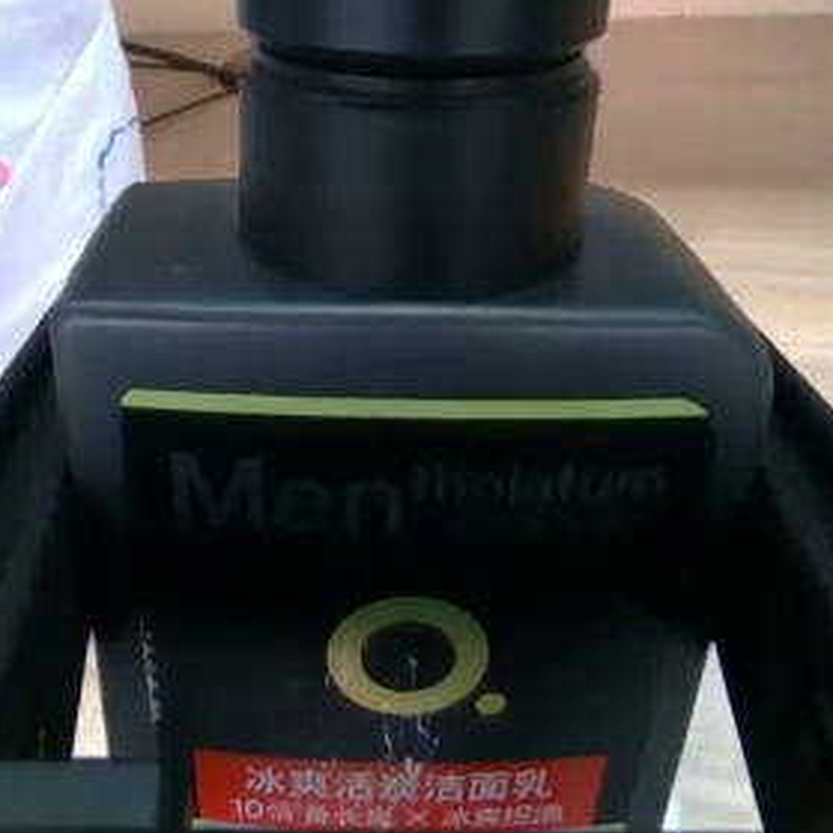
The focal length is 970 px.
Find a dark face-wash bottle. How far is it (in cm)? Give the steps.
Pixel: (419, 383)
Edge pixels: (72, 276), (768, 366)
Apparent span = sqrt((768 - 72)^2 + (366 - 276)^2) = 702 px
Physical span ≈ 6.1 cm
Distance = focal length * physical span / apparent span = 970 * 6.1 / 702 = 8.4 cm
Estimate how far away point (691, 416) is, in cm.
8.2
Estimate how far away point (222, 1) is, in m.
0.551
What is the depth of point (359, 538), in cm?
8.6
